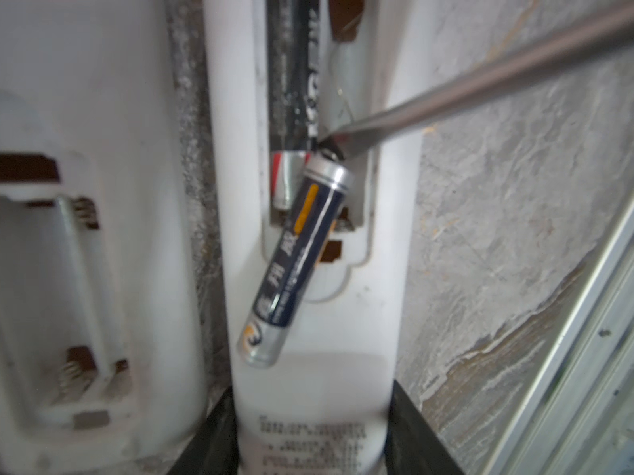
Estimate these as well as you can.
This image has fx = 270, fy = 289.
Between the white remote control seen at x=316, y=390 and the batteries seen at x=295, y=264, the distance is 3.5 cm.
Along the camera's viewing axis, the batteries seen at x=295, y=264 are 5.9 cm out.
The nearer to the camera, of the white remote control seen at x=316, y=390 and the point at x=459, y=270, is the white remote control seen at x=316, y=390.
In this image, the depth of the point at x=258, y=306 is roughly 6.2 cm.
The point at x=577, y=207 appears at a camera distance of 10.6 cm.
The point at x=494, y=220 lies at roughly 9.9 cm from the camera.
The depth of the point at x=562, y=251 minus the depth of the point at x=464, y=58 comes out to 2.9 cm.
